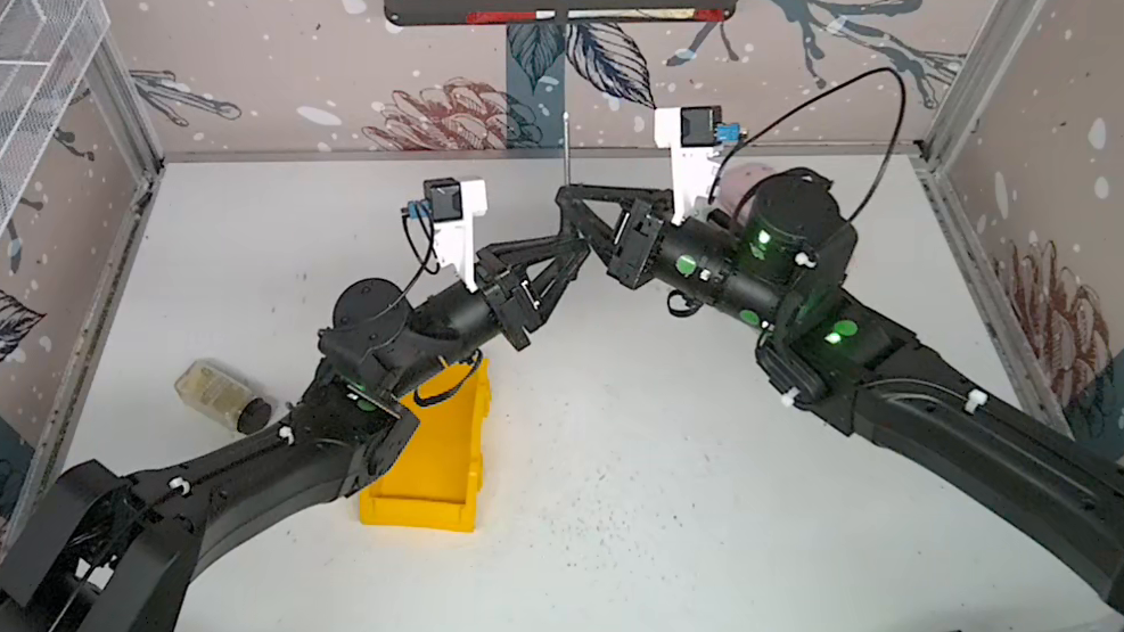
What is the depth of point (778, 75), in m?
1.185
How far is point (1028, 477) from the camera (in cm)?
47.8
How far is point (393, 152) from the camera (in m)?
1.281
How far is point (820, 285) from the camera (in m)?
0.564
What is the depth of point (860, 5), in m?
1.093
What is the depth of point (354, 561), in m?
0.858
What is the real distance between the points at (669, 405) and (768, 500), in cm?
14.6
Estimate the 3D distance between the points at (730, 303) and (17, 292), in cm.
81.4
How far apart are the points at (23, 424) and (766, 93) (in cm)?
106.8
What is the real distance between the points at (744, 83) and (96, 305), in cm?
95.9
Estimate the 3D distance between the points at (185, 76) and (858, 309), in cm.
95.0
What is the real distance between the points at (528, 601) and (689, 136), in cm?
50.7
